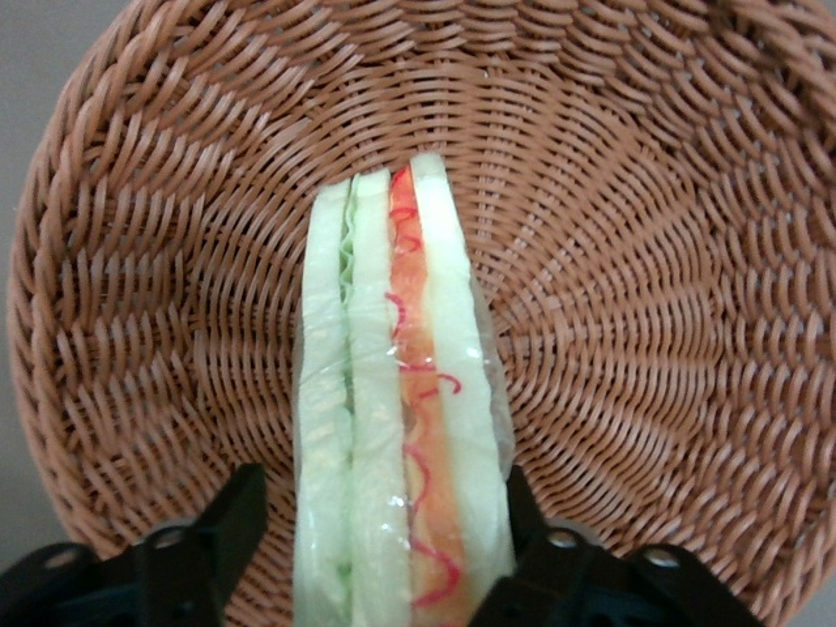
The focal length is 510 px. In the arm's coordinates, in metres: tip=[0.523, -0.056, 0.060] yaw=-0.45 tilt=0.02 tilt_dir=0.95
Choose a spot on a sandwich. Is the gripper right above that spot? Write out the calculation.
Sandwich: pixel (399, 431)
Going straight down, the gripper lands at: (383, 482)
Gap right in the picture ≈ 0.007 m
Gap up in the picture ≈ 0.030 m
Picture right, in the arm's axes = (cos(yaw), sin(yaw)) = (cos(-0.45), sin(-0.45)) = (0.900, -0.435)
Picture up, in the arm's axes = (-sin(yaw), cos(yaw)) = (0.435, 0.900)
Move = gap right × picture right + gap up × picture up = 0.007 × (0.900, -0.435) + 0.030 × (0.435, 0.900) = (0.019, 0.024) m
Goal = tip + move = (0.523, -0.056) + (0.019, 0.024) = (0.542, -0.032) m
Length of the move = √(0.019² + 0.024²) = 0.031 m
Lined up (within 0.02 m)? 0.031 ≥ 0.02, so no
